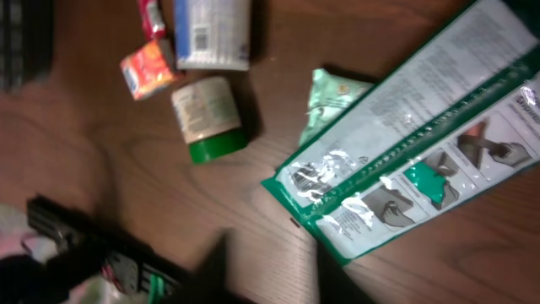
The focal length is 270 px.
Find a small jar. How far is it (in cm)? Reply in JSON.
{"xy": [203, 100], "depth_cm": 28.2}
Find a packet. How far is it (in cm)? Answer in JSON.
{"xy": [435, 136], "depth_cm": 23.2}
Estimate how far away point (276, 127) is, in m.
0.323
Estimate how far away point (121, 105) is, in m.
0.413
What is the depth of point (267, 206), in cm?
34.8
